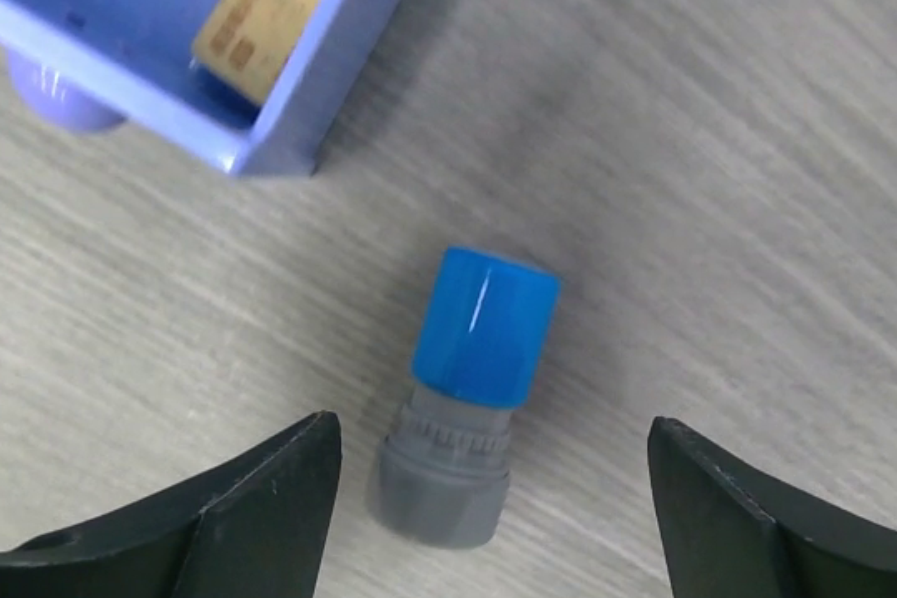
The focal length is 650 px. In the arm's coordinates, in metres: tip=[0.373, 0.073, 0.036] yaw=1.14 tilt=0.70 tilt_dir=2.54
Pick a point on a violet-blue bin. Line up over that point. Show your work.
Violet-blue bin: pixel (125, 19)
Where the gripper would land: (491, 434)
Offset right in the image ≈ -0.077 m
Offset up in the image ≈ 0.089 m
Image right, in the arm's axes = (cos(yaw), sin(yaw)) = (cos(1.14), sin(1.14)) = (0.418, 0.909)
Image up, in the arm's axes = (-sin(yaw), cos(yaw)) = (-0.909, 0.418)
Move = offset right × image right + offset up × image up = -0.077 × (0.418, 0.909) + 0.089 × (-0.909, 0.418) = (-0.113, -0.033) m
Target = tip + move = (0.373, 0.073) + (-0.113, -0.033) = (0.260, 0.040) m
Length of the move = √((-0.113)² + (-0.033)²) = 0.118 m
Lined up before the move (within 0.02 m)? 0.118 ≥ 0.02, so no
